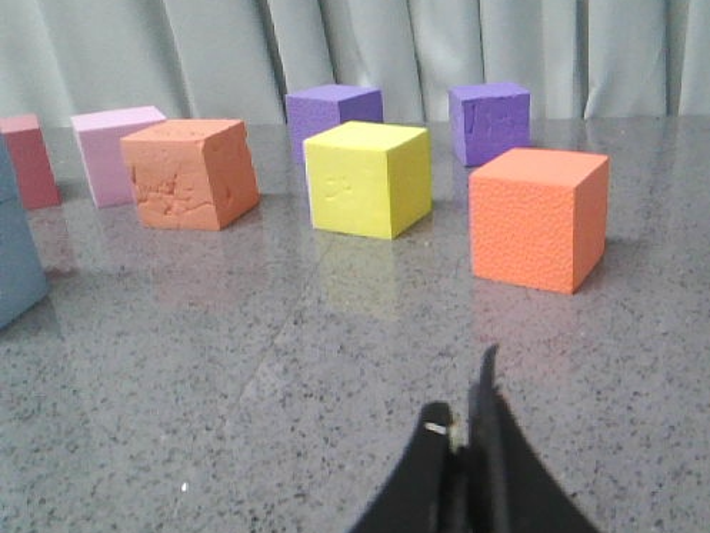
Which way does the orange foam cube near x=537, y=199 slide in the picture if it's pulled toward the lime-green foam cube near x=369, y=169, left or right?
left
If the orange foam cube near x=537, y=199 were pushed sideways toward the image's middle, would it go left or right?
left
